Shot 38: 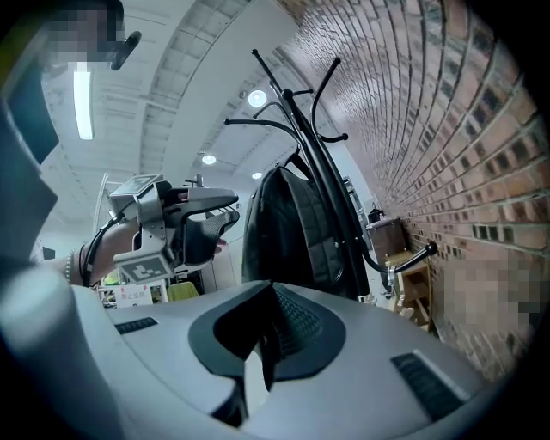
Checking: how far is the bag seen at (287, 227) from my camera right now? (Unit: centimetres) The picture puts the bag seen at (287, 227) at a depth of 23.7 cm.
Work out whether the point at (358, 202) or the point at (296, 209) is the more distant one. Between the point at (358, 202) and the point at (296, 209), the greater distance from the camera belongs to the point at (358, 202).
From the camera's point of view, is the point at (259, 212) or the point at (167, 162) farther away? When the point at (167, 162) and the point at (259, 212) are compared by camera distance, the farther is the point at (167, 162).
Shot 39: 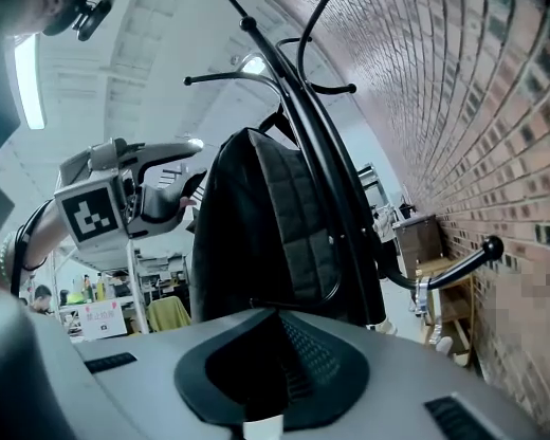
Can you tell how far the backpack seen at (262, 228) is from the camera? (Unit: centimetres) The backpack seen at (262, 228) lies at roughly 18.9 cm from the camera.
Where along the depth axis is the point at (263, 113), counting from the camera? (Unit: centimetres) The depth at the point at (263, 113) is 478.9 cm.
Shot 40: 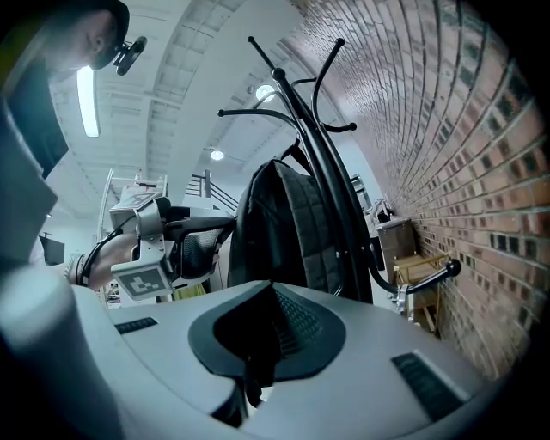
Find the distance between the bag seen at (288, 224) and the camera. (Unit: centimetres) The distance between the camera and the bag seen at (288, 224) comes out to 20.2 cm.
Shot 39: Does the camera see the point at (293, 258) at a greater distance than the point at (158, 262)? no
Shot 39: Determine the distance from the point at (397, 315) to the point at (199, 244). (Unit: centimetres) The distance of the point at (397, 315) from the point at (199, 244) is about 217.2 cm.
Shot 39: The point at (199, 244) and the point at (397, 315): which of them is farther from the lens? Checking the point at (199, 244) against the point at (397, 315), the farther from the camera turns out to be the point at (397, 315).
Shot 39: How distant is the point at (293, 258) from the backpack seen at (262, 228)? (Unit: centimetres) The backpack seen at (262, 228) and the point at (293, 258) are 5.2 cm apart.
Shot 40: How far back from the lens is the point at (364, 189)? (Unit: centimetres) Measured from the camera, the point at (364, 189) is 413.9 cm away.
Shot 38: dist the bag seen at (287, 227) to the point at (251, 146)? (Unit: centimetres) A string stretched from the bag seen at (287, 227) to the point at (251, 146) would measure 587.3 cm.
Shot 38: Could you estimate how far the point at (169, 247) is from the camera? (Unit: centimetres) The distance from the camera to the point at (169, 247) is 11.7 cm.
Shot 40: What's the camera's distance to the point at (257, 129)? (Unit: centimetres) Measured from the camera, the point at (257, 129) is 434.7 cm away.
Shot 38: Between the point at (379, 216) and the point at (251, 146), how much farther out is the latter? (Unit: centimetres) The point at (251, 146) is more remote from the camera than the point at (379, 216) by 248.3 cm.
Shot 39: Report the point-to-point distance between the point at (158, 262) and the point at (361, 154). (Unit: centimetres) Measured in 3D, the distance from the point at (158, 262) to the point at (361, 154) is 629.4 cm.
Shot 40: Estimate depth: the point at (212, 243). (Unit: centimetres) By my estimate, the point at (212, 243) is 20.1 cm from the camera.
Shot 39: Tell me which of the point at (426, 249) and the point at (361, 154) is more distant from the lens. When the point at (426, 249) and the point at (361, 154) are compared by camera distance, the farther is the point at (361, 154).
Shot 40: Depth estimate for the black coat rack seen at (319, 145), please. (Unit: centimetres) The depth of the black coat rack seen at (319, 145) is 21.7 cm.
